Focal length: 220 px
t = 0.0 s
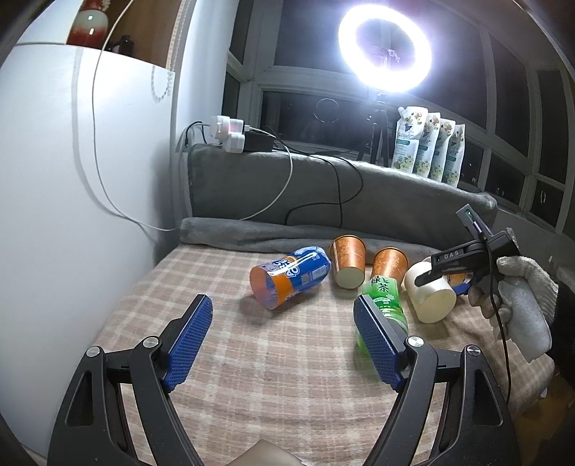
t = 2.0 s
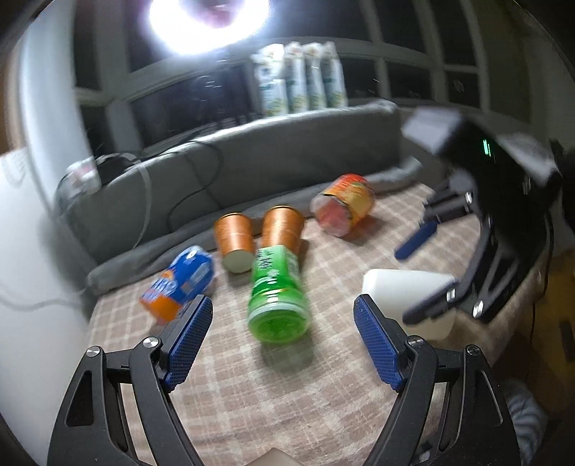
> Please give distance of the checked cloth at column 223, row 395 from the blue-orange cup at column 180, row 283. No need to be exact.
Somewhere around 16 cm.
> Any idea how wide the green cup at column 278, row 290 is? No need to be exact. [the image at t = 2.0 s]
Roughly 6 cm.
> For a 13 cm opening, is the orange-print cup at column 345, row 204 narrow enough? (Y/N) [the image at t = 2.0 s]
Y.
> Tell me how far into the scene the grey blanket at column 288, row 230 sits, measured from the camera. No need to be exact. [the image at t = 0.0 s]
Estimated at 46 cm.
